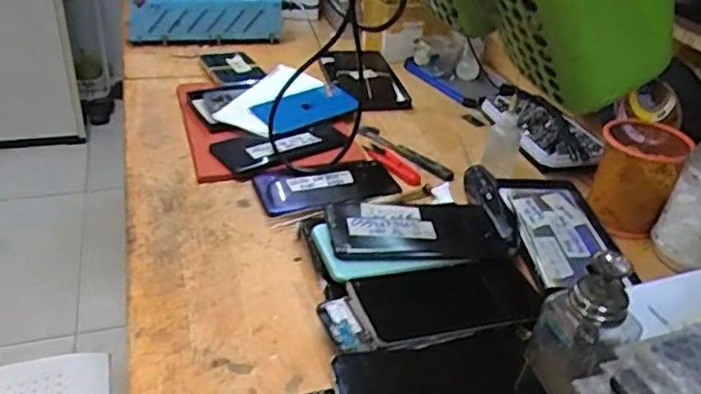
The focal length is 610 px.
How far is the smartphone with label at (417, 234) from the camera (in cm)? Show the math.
Edges: (329, 231), (498, 231)
Real size ≈ 15.5 cm
Apparent size = 498 - 329 = 169 px
Distance = focal length × real size / apparent size = 610 × 15.5 / 169 = 55.9 cm
